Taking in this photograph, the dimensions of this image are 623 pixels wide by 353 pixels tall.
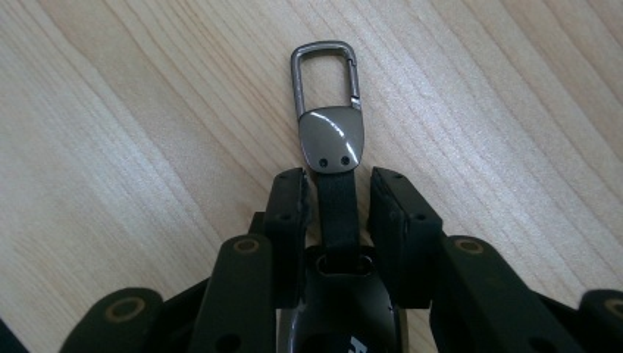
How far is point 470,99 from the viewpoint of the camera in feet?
0.35

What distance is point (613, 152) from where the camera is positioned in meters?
0.11

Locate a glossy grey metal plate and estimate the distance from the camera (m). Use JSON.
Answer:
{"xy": [332, 140], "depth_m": 0.100}

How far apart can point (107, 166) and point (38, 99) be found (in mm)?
34

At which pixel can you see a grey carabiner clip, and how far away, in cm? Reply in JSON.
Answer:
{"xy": [325, 72], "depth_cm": 10.8}

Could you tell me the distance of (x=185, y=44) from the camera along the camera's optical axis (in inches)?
4.28

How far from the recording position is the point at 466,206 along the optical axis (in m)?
0.11

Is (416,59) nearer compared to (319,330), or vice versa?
(319,330)

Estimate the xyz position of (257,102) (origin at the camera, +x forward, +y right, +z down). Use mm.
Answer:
(109, -18, -25)

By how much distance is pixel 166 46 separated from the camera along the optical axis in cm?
10.9

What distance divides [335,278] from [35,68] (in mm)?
125

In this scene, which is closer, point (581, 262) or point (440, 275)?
point (440, 275)

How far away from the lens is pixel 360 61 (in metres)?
0.11

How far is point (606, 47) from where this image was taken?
0.10m

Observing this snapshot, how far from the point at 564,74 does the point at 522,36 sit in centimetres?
1.9

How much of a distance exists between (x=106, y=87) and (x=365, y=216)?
0.325 feet

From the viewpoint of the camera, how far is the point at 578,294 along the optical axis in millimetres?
110

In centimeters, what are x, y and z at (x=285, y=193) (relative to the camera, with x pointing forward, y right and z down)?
(7.8, -0.6, 0.4)

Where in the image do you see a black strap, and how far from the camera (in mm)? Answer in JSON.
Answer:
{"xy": [338, 211], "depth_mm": 85}
